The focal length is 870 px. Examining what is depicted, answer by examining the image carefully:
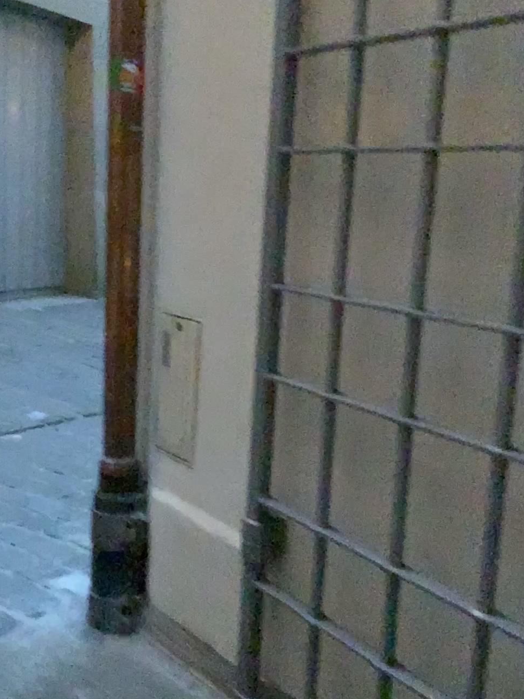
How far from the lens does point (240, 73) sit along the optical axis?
155cm

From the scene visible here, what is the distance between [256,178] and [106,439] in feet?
2.15

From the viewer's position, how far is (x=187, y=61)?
169 centimetres

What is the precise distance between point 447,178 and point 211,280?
1.95ft

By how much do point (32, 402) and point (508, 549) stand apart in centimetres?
319

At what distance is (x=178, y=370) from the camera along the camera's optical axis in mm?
1781

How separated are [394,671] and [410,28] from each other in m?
0.93

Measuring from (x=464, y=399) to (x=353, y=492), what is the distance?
283 millimetres

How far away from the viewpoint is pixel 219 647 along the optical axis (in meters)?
1.69

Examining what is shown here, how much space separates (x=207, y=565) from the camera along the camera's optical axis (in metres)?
1.71

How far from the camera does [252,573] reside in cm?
162

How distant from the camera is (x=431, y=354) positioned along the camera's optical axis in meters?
1.23

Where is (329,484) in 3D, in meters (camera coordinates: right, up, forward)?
(0.11, -0.22, 1.44)

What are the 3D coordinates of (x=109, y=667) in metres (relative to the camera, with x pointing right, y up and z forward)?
(-0.31, -0.64, 1.74)

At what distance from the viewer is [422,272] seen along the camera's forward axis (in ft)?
4.04

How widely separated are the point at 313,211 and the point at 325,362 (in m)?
0.24

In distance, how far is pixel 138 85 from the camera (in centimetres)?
169

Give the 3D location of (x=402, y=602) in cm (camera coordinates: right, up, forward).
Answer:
(21, -38, 133)
